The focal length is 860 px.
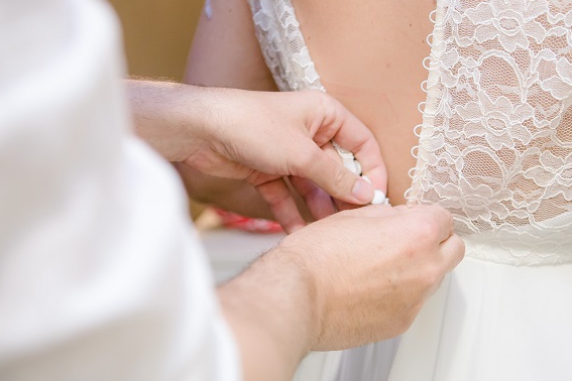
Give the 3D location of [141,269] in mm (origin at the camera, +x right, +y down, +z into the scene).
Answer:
(-52, 29, 319)

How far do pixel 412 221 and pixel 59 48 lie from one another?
19.0 inches

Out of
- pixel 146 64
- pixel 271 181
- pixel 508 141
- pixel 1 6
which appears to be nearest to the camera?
pixel 1 6

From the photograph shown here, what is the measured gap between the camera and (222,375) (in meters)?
0.38

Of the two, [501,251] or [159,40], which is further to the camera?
[159,40]

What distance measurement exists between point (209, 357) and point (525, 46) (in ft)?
1.64

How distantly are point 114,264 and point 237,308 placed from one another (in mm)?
164

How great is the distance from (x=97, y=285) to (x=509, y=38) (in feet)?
1.79

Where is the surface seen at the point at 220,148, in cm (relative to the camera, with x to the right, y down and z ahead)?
(-7, -4, 91)

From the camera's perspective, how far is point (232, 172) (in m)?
0.95

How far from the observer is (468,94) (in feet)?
2.63

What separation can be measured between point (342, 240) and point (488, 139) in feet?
0.74

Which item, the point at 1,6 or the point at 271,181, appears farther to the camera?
the point at 271,181

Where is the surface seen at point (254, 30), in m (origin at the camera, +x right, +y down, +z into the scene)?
(-0.04, -0.19, 1.01)

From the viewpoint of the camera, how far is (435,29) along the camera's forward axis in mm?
788

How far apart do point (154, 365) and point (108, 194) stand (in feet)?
0.23

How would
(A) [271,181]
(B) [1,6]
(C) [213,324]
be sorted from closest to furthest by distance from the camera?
(B) [1,6] < (C) [213,324] < (A) [271,181]

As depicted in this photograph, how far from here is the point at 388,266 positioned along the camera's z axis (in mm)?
685

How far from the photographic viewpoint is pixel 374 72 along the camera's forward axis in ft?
2.82

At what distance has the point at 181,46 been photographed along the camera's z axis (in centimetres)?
244

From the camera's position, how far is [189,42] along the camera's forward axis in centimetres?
252

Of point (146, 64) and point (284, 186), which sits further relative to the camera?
point (146, 64)

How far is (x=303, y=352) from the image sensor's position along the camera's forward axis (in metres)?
0.50
